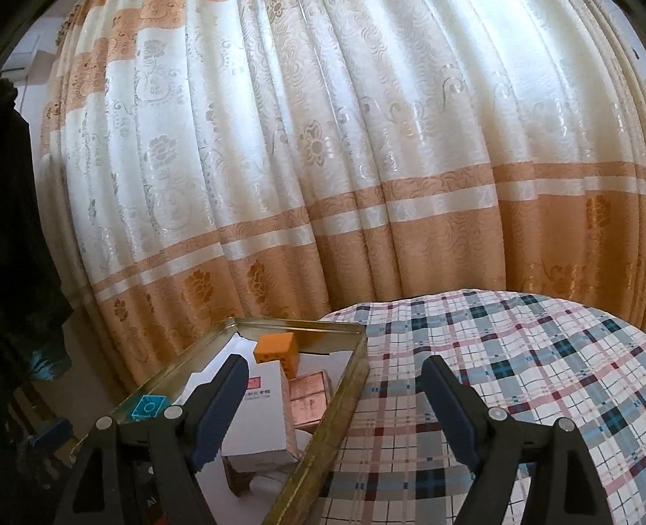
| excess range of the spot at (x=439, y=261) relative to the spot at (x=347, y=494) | 28 centimetres |
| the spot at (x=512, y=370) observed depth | 19 centimetres |
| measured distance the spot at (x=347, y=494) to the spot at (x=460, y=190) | 41 centimetres |
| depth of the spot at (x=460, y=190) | 36 centimetres |
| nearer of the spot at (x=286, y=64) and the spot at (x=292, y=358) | the spot at (x=292, y=358) |
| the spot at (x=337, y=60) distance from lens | 36 centimetres |
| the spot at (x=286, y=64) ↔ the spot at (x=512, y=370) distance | 57 centimetres |
